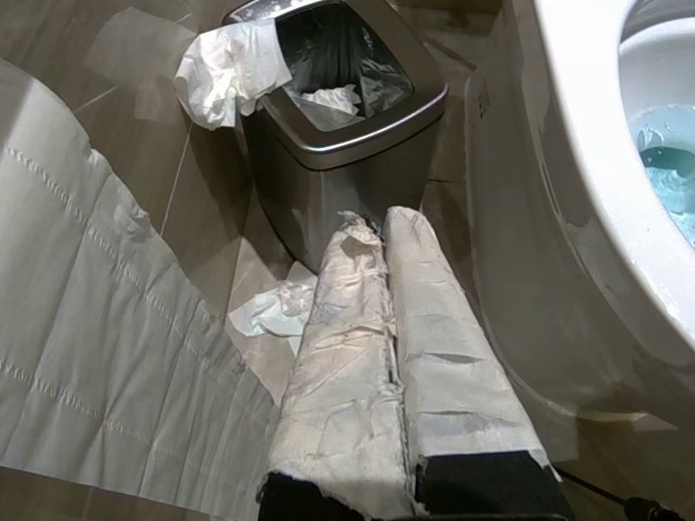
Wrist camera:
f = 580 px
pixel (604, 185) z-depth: 0.388 metres
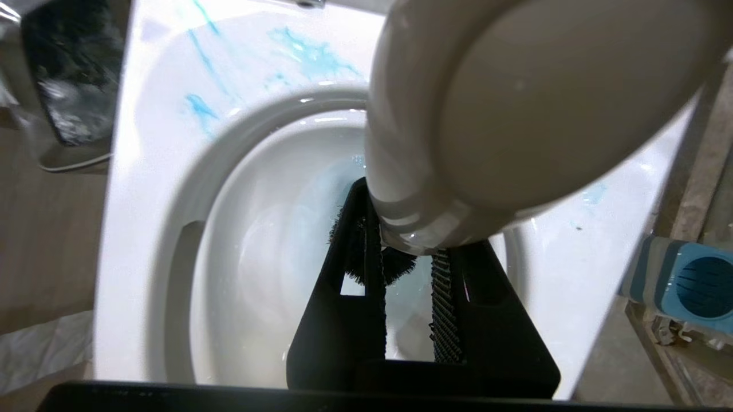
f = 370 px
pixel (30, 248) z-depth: 0.568 metres
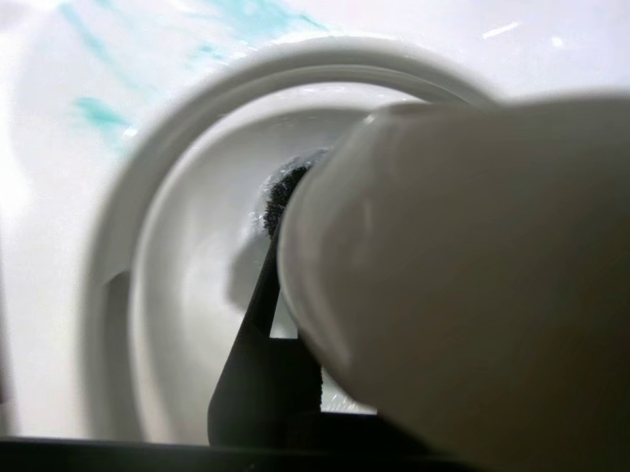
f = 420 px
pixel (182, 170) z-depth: 0.290 metres
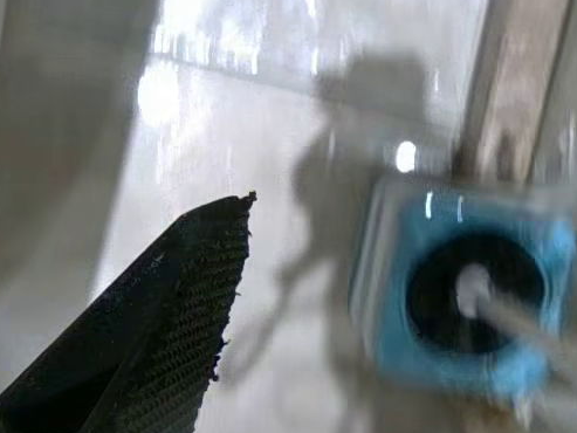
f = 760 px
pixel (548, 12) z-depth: 0.493 metres
